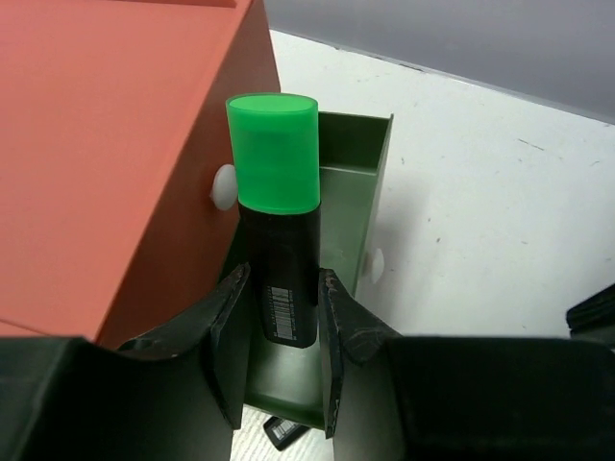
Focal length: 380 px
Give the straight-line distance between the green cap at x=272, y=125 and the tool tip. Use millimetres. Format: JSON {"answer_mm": 67}
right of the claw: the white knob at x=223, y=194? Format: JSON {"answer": false}
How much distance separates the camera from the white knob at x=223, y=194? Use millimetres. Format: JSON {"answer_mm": 170}
